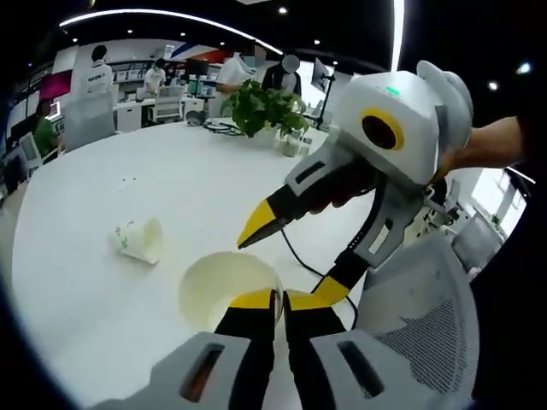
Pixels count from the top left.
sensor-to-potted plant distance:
65.1 centimetres
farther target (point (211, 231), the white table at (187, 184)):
the white table at (187, 184)
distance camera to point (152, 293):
19.0 centimetres
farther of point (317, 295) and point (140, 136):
point (140, 136)
